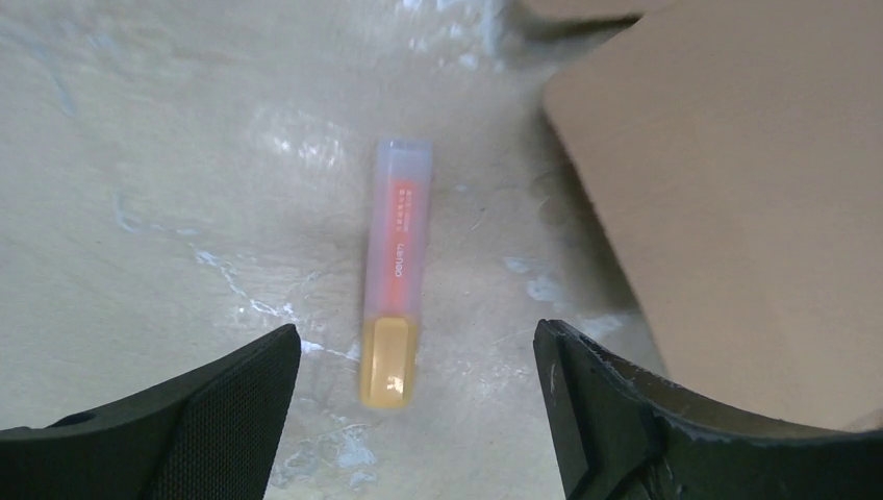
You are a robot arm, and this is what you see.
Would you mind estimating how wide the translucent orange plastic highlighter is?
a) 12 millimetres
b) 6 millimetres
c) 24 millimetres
c
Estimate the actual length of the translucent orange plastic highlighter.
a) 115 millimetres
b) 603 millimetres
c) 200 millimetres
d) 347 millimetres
a
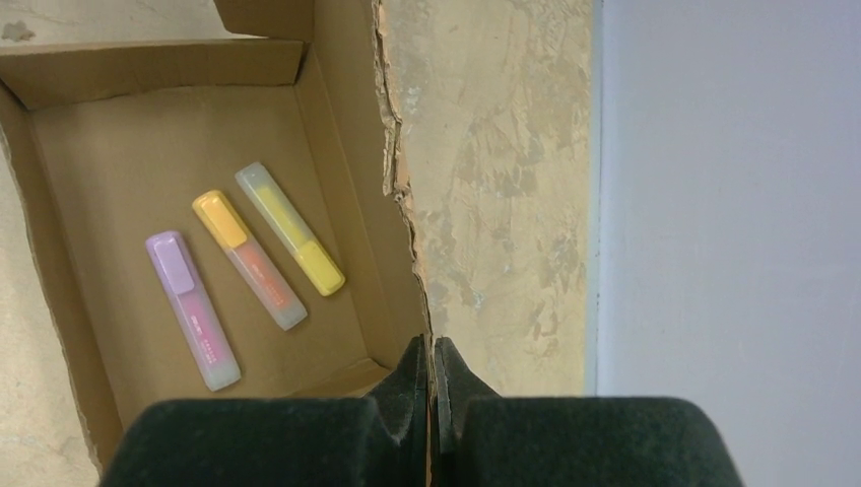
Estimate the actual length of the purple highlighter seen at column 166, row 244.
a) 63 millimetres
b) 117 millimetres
b
